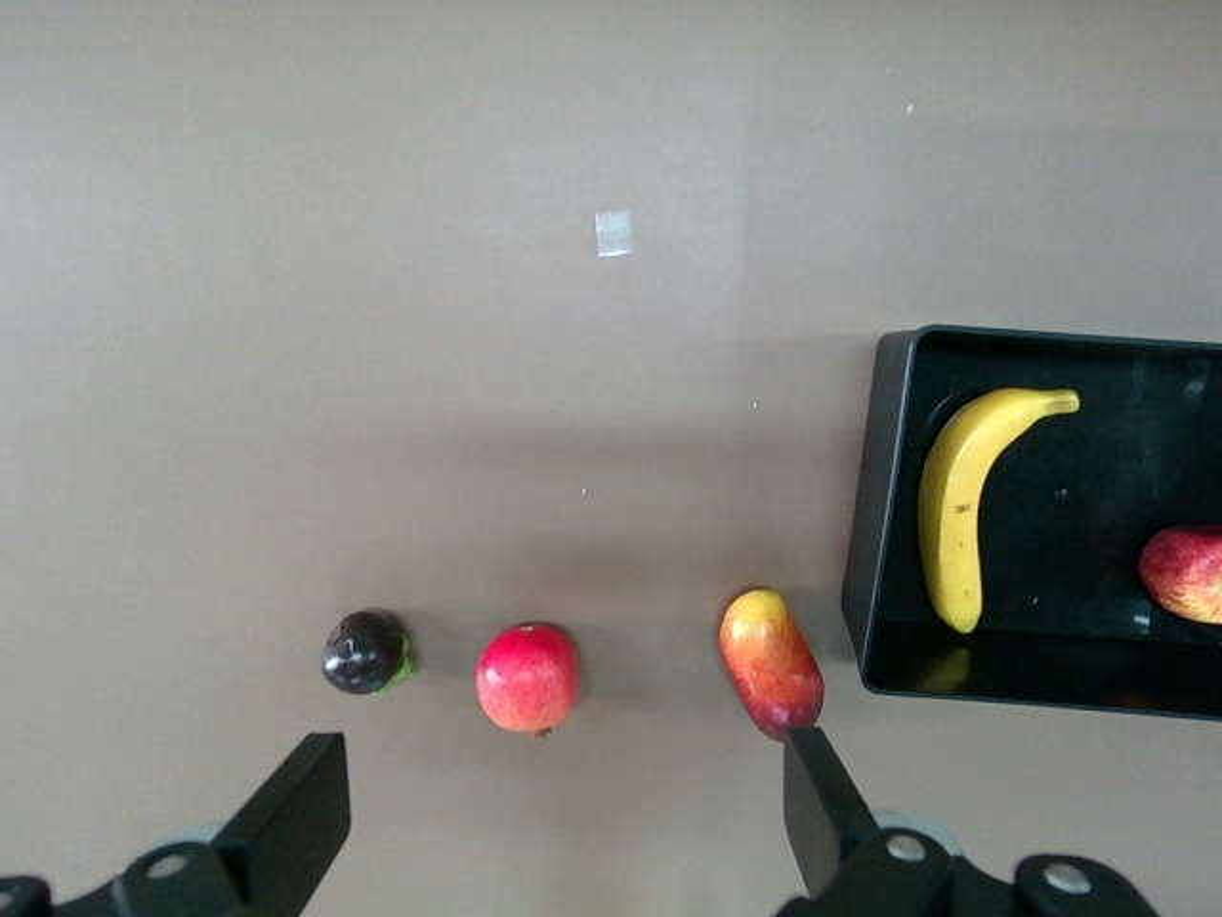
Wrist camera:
Straight-line distance, the box at (x=1072, y=635) to the apple at (x=1180, y=558): 98 mm.
Width-wise, the pomegranate at (x=527, y=663) comes in at 75 mm.
Measured from the camera, the apple at (x=1180, y=558) is 514 mm away.
Along the camera's viewing axis, the banana is 505 mm out.
